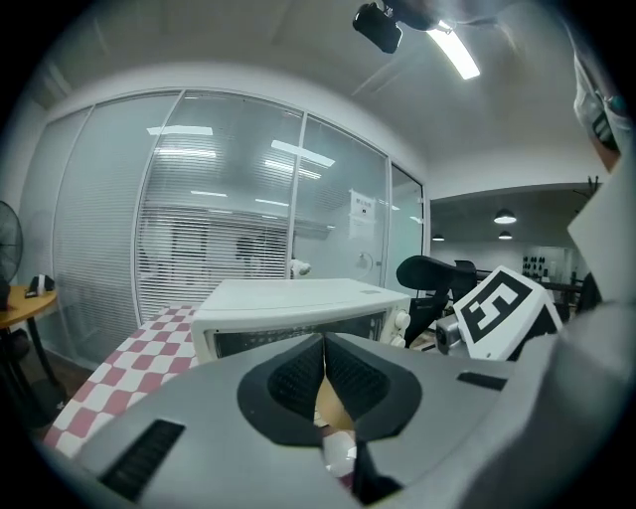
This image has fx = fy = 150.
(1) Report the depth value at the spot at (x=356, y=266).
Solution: Around 134.1 centimeters.
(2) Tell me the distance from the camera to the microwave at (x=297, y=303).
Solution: It's roughly 24.8 centimeters from the lens.
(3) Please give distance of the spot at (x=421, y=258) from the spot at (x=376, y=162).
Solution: Around 144.0 centimeters, point to point.
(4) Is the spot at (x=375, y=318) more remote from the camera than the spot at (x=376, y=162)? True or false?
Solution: false
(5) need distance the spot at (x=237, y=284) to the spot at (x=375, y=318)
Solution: Around 33.9 centimeters, point to point.
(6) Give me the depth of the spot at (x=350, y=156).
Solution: It's about 126.1 centimeters away.
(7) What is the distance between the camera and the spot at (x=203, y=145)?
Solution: 74.0 centimeters or so.
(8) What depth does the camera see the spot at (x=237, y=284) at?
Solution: It's about 34.1 centimeters away.
